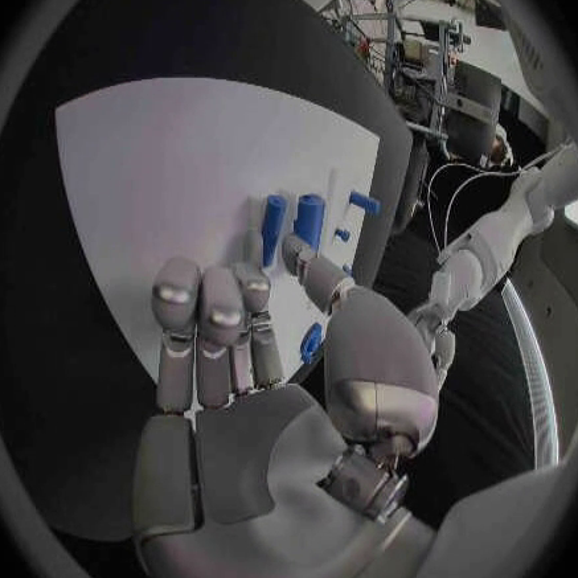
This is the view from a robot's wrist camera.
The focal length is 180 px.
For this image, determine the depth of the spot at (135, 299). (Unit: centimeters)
The camera is 8.9 cm from the spot at (135, 299).

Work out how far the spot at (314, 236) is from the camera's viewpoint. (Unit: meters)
About 0.155 m from the camera.

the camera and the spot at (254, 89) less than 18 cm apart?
yes

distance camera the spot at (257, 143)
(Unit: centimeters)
Its depth is about 10.9 cm.

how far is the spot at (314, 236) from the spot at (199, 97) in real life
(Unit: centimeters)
I get 12.3 cm.

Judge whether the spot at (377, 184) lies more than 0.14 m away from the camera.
yes

